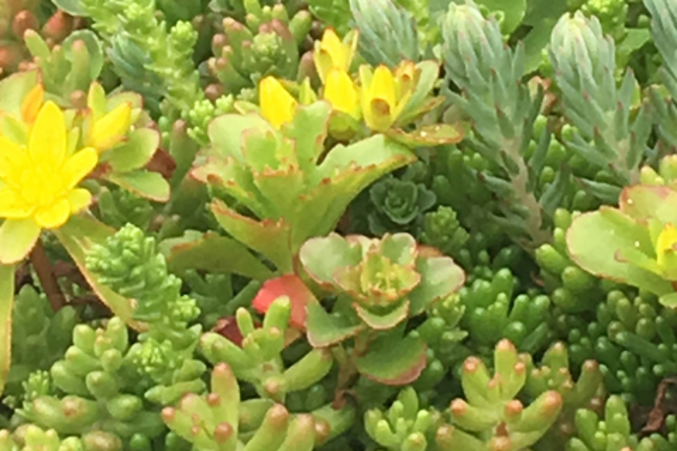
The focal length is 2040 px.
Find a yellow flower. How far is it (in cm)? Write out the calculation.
Pixel: (35, 182)
Endpoints: (10, 262), (58, 104)
Size in the image = sqrt((58 - 10)**2 + (262 - 104)**2) = 165 px
Real size ~ 2.9 cm
Distance from the camera = focal length * real size / size in the image = 2040 * 2.9 / 165 = 35.9 cm
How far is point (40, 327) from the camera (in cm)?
39.7
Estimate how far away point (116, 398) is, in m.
0.371
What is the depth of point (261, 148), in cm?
36.1
